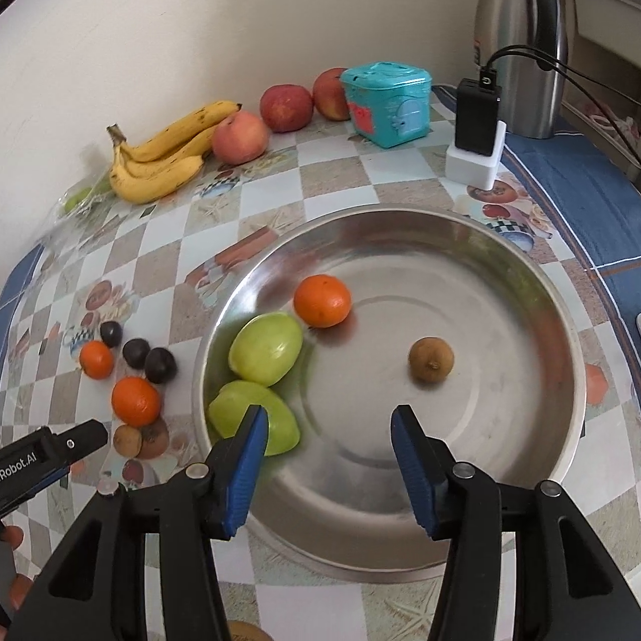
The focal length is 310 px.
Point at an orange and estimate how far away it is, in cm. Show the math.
Position in the image: (321, 302)
Edge pixels: (293, 301), (351, 301)
Apparent span = 351 − 293 = 58 px
True span ≈ 3.7 cm
Distance = focal length × true span ÷ apparent span = 310 × 3.7 ÷ 58 = 19.8 cm
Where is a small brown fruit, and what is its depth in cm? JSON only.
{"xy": [430, 354], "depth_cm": 16.5}
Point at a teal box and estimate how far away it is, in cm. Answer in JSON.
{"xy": [385, 94], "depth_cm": 22.9}
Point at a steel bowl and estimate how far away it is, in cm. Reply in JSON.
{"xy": [422, 273], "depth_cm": 21.3}
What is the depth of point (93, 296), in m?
0.299
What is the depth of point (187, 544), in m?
0.050
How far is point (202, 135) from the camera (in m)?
0.335
